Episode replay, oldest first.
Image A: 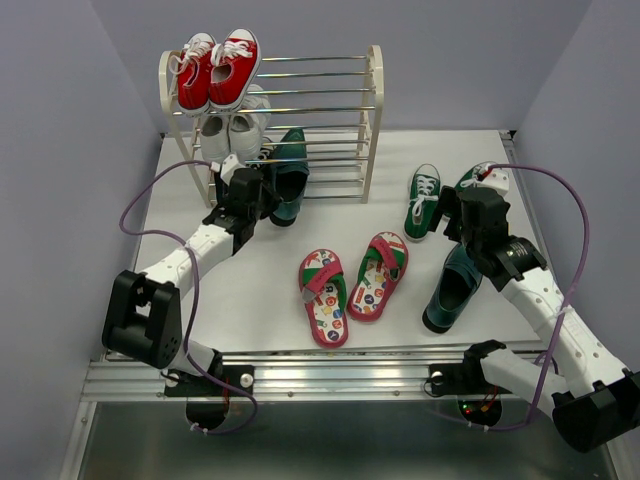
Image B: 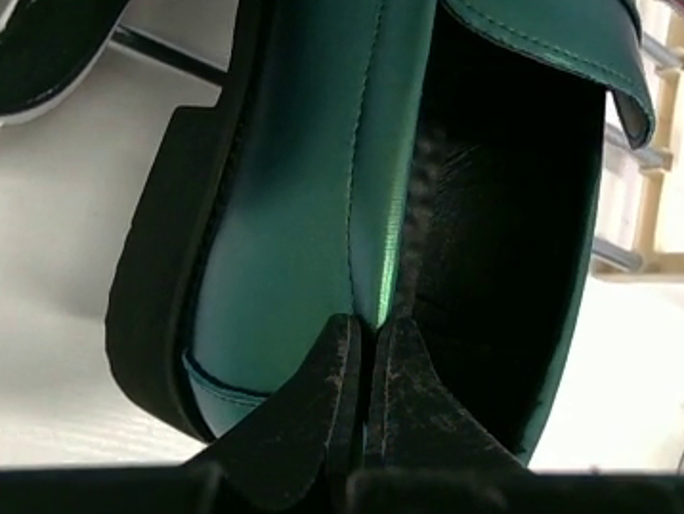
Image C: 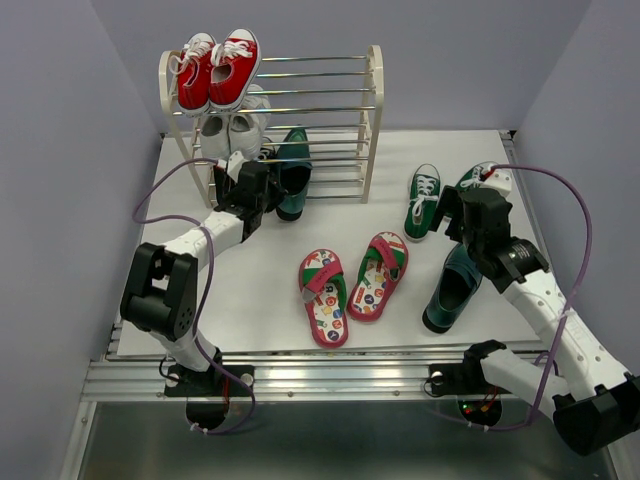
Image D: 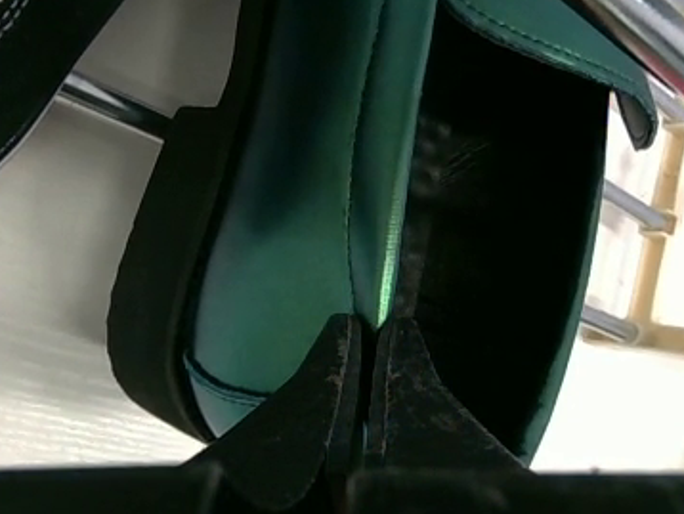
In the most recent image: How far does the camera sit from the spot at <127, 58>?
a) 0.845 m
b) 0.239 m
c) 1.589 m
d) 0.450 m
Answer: b
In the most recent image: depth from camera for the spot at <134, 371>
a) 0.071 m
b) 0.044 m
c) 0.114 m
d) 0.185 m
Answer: d
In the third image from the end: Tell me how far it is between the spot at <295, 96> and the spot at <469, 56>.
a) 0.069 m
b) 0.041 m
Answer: a
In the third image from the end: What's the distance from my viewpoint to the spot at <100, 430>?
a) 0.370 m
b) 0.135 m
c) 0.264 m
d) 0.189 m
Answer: c
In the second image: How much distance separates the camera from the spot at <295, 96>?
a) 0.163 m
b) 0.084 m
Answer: a
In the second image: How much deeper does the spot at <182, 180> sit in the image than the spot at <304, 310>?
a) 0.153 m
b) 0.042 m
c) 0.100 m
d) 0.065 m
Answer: b
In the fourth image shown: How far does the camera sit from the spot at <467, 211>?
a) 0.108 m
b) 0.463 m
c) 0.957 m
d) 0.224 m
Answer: d
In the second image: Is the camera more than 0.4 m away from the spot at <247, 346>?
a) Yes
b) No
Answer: b
